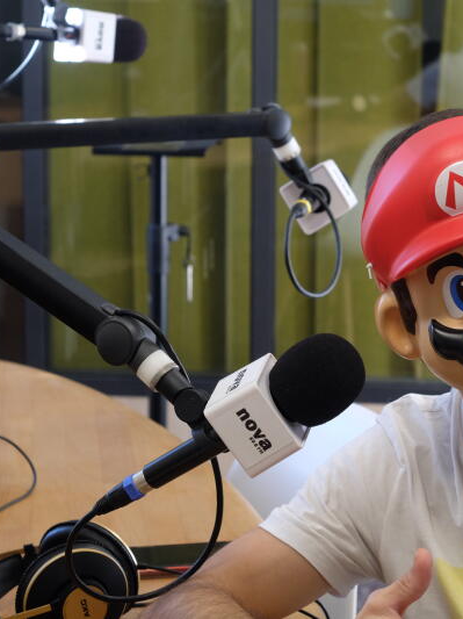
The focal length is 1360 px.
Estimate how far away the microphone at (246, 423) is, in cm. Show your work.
Edges: (93, 511), (362, 358)
Real span across the line of sight ≈ 24.2 cm
Span in the image = √((362 - 93)² + (511 - 358)²) = 309 px
Depth = focal length · real span / span in the image = 1360 · 24.2 / 309 = 106.5 cm
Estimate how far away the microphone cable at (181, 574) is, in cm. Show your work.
Edges: (67, 570), (224, 503)
Real span across the line of sight ≈ 13.6 cm
Span in the image = √((224 - 67)² + (570 - 503)²) = 171 px
Depth = focal length · real span / span in the image = 1360 · 13.6 / 171 = 108.2 cm
